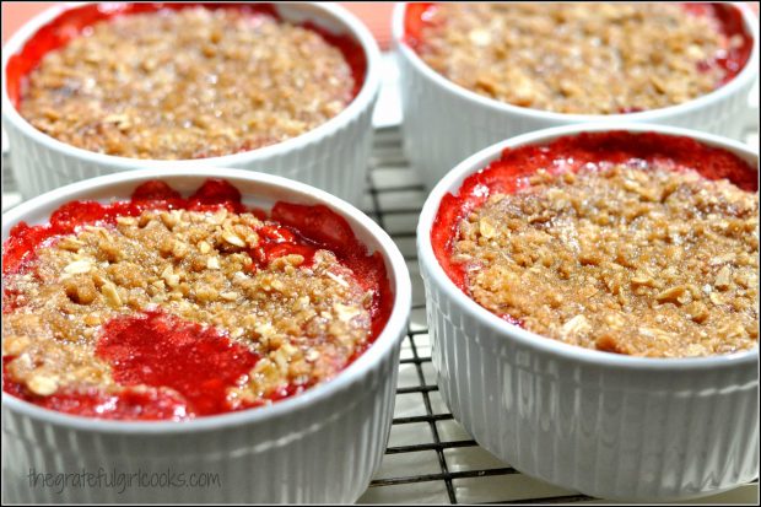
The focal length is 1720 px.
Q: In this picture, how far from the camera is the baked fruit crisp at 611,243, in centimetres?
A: 49.3 cm.
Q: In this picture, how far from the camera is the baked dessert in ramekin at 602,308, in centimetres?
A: 46.5 cm.
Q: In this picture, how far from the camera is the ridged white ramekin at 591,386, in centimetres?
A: 43.9 cm.
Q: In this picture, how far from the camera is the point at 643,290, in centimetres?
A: 47.3 cm.
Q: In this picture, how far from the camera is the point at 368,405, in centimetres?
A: 43.7 cm.
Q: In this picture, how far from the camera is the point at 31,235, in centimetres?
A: 47.8 cm.
